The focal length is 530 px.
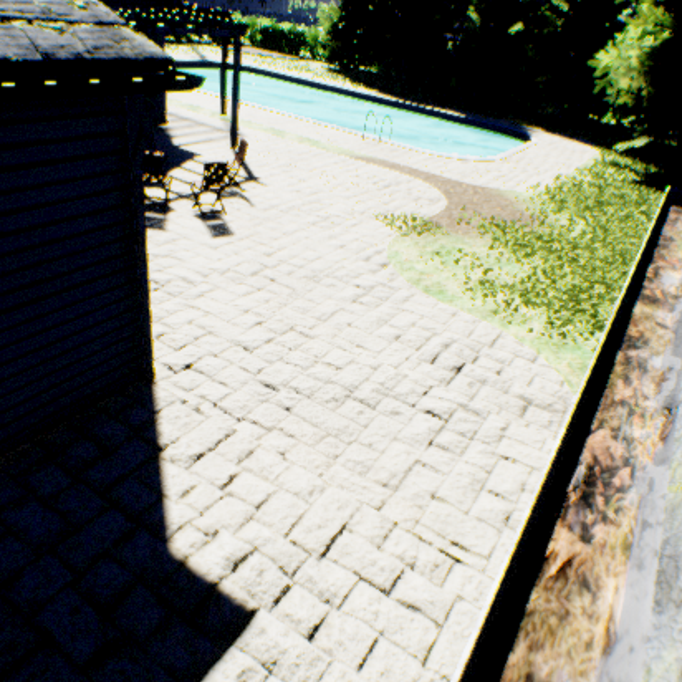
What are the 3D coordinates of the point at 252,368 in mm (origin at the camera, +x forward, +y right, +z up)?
(7052, -1207, -383)

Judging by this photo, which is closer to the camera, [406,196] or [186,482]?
[186,482]

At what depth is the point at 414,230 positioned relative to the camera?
41.9 feet

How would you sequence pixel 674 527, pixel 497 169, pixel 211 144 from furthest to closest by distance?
pixel 497 169 > pixel 211 144 > pixel 674 527

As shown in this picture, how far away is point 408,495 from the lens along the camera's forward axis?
5.54 metres

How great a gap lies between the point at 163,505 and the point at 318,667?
6.82ft

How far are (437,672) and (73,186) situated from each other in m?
5.14

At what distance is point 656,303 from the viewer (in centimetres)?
233

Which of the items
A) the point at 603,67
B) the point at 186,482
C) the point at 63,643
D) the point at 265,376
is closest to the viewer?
the point at 63,643

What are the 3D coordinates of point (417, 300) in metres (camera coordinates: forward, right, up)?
(9.63, 1.34, 0.69)

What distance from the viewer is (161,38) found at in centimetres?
1672

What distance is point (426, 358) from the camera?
799 cm

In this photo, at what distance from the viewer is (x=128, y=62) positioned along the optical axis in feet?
14.9

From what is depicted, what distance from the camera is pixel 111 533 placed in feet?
14.8

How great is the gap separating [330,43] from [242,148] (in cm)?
3123

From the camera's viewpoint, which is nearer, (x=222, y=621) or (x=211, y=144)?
(x=222, y=621)

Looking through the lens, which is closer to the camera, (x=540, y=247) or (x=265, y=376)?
(x=265, y=376)

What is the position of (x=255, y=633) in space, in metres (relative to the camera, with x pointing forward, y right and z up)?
(3.98, -0.68, -2.33)

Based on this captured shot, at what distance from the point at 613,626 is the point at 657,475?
467mm

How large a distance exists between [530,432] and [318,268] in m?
5.02

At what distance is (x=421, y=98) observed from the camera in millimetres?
32712

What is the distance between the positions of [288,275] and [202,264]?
1555 millimetres

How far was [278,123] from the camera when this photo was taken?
20.9 metres
